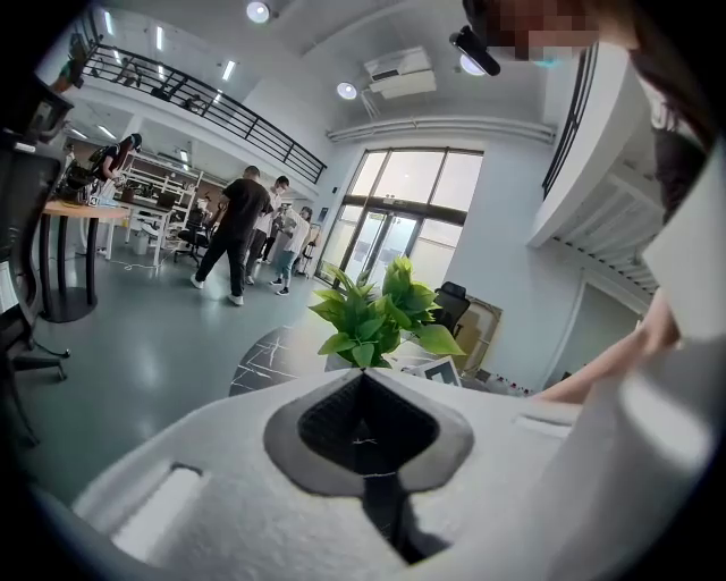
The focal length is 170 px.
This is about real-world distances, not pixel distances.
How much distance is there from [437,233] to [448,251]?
49.0cm

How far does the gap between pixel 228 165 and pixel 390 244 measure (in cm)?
533.5

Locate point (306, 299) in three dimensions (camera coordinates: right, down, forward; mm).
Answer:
(-1054, 218, 3176)

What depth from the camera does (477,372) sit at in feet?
7.60

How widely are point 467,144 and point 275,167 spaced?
4961 mm

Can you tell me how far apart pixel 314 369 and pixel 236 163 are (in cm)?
582.8

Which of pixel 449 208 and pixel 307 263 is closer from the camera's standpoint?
pixel 449 208

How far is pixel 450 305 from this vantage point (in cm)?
221.1

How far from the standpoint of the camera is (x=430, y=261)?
3510 millimetres

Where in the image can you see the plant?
(373, 318)

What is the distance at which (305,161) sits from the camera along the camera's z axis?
4645mm

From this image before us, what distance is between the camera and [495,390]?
7.043 feet

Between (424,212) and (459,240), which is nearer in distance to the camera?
(459,240)

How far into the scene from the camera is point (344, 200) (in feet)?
16.39

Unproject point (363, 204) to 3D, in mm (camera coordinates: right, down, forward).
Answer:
(43, -2354, 4580)

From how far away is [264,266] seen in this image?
413.5 centimetres

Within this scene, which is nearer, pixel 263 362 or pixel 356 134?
pixel 263 362

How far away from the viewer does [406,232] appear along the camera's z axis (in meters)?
3.88
